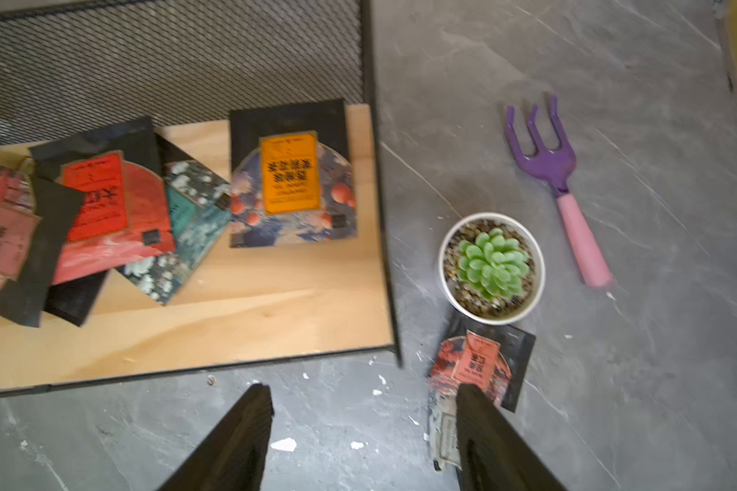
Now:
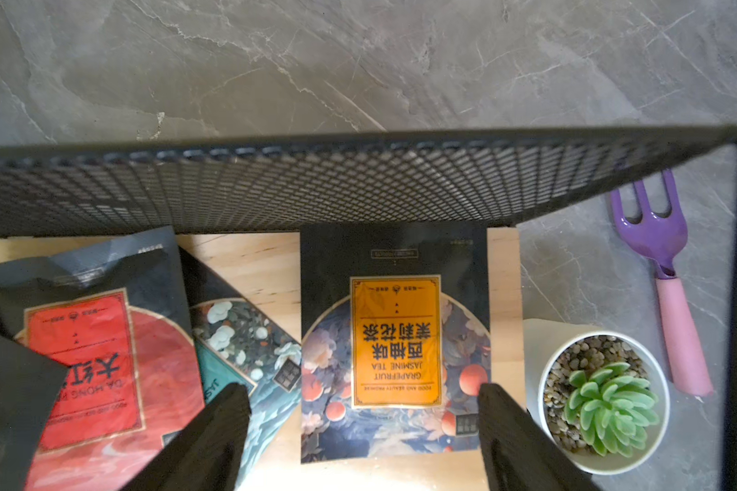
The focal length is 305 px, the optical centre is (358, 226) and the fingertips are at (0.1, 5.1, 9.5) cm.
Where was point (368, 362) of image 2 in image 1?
[271, 185]
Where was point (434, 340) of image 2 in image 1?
[314, 169]
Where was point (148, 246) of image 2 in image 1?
[135, 128]
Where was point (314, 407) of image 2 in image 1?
[238, 217]
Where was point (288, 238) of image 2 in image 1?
[222, 123]
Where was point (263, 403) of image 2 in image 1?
[207, 219]
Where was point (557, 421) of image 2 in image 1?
[461, 291]
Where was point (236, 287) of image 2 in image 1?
[190, 154]
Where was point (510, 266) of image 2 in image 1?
[364, 127]
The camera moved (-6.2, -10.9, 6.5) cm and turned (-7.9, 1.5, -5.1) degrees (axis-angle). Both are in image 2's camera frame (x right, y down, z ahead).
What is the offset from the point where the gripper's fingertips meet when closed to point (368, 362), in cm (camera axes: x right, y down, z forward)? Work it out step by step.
Match in image 1: (271, 185)
Lens distortion: small
With the camera's turn undone = (271, 185) rotated by (7.9, -1.5, 5.1) degrees = (266, 132)
Disparity in y = 132 - 362 = -230 px
Pixels from centre = 132 - 226 = -94 px
Depth = (focal length * move down - pixels from centre * move ahead) / disparity = (305 * (-10.9) - (-94) * 6.5) / (-230) = (-3324.5 - (-611)) / (-230) = -2713.5 / (-230) = 11.8 cm
Right of the camera ≈ 0.4 cm
Down from the camera ≈ 4.9 cm
From the fingertips = (right, down, depth) - fingertips = (0.4, 4.9, 11.8) - (0.1, 5.1, 9.5) = (0.3, -0.2, 2.3) cm
Between the fingers? no
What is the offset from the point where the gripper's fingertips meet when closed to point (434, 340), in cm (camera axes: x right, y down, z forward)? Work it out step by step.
Match in image 1: (314, 169)
Lens distortion: small
With the camera's turn undone = (314, 169) rotated by (7.9, -1.5, 5.1) degrees = (311, 119)
Disparity in y = 119 - 340 = -221 px
Pixels from centre = 119 - 226 = -107 px
Depth = (focal length * move down - pixels from centre * move ahead) / disparity = (305 * (-10.9) - (-107) * 6.5) / (-221) = (-3324.5 - (-695.5)) / (-221) = -2629 / (-221) = 11.9 cm
Right of the camera ≈ 3.0 cm
Down from the camera ≈ 4.2 cm
From the fingertips = (right, down, depth) - fingertips = (3.0, 4.2, 11.9) - (0.1, 5.1, 9.5) = (2.9, -0.9, 2.4) cm
Between the fingers? no
